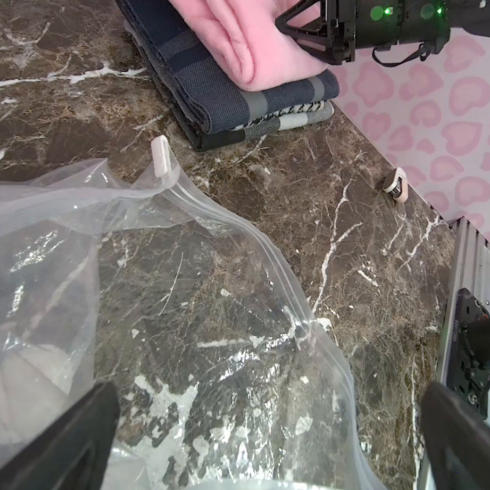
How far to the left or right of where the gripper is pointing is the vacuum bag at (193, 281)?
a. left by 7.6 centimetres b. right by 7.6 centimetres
a. left by 7.6 centimetres

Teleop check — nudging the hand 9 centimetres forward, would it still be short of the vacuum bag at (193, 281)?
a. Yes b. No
a. Yes

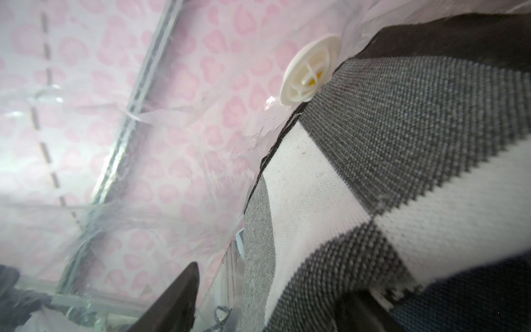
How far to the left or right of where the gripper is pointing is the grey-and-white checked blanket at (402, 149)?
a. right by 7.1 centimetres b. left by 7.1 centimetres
a. right by 7.1 centimetres

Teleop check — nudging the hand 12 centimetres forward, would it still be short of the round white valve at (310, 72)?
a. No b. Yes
a. No

